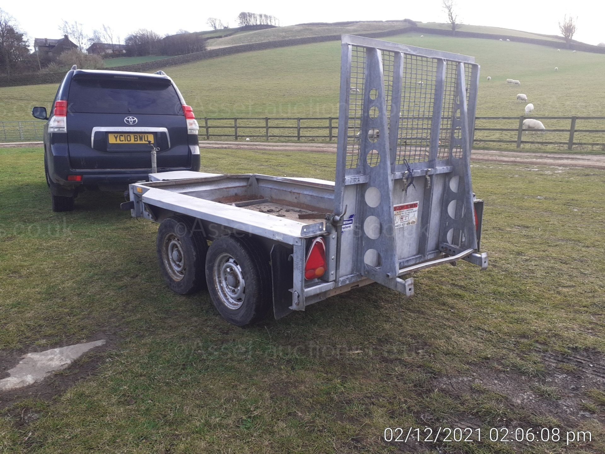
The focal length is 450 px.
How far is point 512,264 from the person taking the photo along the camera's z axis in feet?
16.9

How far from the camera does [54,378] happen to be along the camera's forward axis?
118 inches

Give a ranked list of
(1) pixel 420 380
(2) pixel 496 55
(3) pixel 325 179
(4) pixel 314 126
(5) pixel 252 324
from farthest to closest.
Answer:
(2) pixel 496 55
(4) pixel 314 126
(3) pixel 325 179
(5) pixel 252 324
(1) pixel 420 380

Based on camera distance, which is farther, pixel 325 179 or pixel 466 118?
pixel 325 179

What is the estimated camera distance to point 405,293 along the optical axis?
10.6 feet

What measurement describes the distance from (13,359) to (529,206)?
25.6 feet

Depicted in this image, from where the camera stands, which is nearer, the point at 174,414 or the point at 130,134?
the point at 174,414

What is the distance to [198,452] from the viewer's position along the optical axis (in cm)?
235

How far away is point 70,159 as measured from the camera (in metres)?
6.09

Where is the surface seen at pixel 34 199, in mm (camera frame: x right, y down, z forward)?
(-4961, -511, 8281)

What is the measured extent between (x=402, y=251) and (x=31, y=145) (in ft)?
68.5

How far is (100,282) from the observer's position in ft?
15.2

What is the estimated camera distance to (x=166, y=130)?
6.65 m

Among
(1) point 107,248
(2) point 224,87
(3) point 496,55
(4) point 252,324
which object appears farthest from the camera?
(3) point 496,55

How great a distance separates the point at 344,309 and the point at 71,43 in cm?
9013

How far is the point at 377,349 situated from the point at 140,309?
7.00 ft

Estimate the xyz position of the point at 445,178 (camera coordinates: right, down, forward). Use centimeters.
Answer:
(129, -43, 402)

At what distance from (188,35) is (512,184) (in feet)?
247

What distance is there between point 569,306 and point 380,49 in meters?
2.89

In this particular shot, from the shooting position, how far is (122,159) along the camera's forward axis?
6367 millimetres

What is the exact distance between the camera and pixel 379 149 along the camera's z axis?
3.24 m

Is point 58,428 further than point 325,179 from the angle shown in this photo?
No

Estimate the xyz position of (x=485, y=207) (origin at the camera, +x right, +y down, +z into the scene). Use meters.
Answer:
(3.21, -0.33, 7.82)
